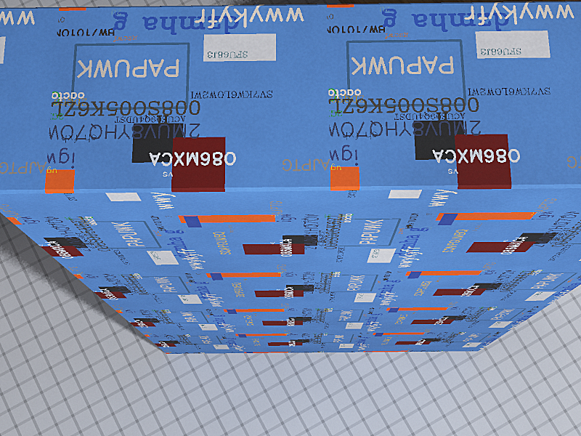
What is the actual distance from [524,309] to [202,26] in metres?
0.21

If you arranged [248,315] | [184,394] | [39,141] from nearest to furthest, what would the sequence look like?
[39,141] < [248,315] < [184,394]

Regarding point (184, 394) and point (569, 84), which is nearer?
point (569, 84)

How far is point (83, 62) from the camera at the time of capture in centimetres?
21.9

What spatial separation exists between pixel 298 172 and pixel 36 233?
0.09m

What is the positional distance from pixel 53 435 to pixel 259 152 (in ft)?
1.12

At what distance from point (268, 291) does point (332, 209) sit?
4.34 inches

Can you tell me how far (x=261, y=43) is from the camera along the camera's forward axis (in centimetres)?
22.0

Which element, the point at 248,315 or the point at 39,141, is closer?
the point at 39,141

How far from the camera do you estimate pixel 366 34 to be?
220 mm

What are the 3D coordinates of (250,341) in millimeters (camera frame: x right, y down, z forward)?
(-21, 66, 456)

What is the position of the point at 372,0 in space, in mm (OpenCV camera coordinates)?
(51, -135, 524)

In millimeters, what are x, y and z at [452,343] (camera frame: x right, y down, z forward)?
(90, 69, 470)

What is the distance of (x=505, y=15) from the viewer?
22.1cm

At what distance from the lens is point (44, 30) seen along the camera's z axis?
221 mm

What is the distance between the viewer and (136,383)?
1.641 ft

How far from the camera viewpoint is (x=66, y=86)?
217 millimetres

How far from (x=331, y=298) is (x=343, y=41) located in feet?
0.48

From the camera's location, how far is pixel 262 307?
14.22 inches

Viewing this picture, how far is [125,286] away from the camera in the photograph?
1.041 feet

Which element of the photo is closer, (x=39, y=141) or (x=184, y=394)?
(x=39, y=141)

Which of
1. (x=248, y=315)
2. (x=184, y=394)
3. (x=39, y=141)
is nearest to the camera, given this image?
(x=39, y=141)

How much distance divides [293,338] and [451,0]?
0.20m
